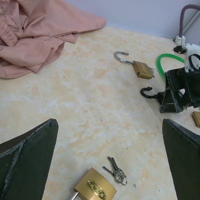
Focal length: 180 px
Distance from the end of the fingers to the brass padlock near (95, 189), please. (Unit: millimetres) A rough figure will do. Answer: 175
